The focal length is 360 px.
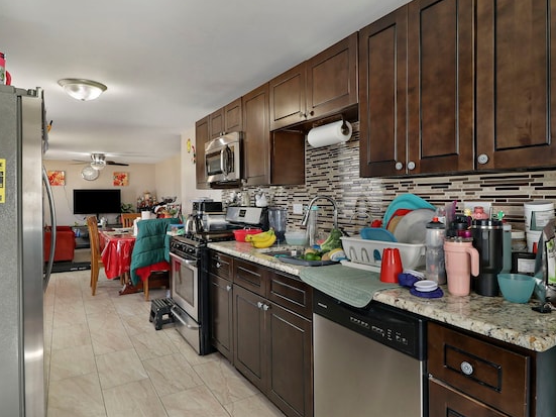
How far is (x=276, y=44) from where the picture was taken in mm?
2397

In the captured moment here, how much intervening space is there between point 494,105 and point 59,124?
530 centimetres

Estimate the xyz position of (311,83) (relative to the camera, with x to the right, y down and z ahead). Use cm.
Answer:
(22, -83, 237)

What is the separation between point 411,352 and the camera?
1.21 m

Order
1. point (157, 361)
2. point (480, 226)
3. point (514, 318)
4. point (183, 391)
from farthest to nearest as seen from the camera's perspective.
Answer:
point (157, 361) → point (183, 391) → point (480, 226) → point (514, 318)

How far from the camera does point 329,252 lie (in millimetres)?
2025

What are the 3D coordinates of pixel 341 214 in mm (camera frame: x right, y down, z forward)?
(464, 43, 2623)

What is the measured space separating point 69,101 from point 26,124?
8.36ft

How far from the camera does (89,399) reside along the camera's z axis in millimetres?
2293

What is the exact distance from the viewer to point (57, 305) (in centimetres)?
433

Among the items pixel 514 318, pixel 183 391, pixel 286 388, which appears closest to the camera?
pixel 514 318

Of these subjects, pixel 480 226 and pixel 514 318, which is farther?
pixel 480 226

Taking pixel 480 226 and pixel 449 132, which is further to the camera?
pixel 449 132

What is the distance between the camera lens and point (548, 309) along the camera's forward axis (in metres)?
1.08

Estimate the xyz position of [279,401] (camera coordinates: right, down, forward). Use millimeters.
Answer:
(7, 1072, 2019)

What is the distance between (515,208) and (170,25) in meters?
2.08

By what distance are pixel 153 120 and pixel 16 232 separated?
347 centimetres

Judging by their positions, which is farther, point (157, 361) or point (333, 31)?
point (157, 361)

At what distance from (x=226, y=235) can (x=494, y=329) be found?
7.45 ft

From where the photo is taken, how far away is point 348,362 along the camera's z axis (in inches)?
58.9

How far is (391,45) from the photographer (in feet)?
5.85

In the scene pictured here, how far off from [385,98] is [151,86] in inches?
91.2

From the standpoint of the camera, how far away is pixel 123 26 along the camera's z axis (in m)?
2.14
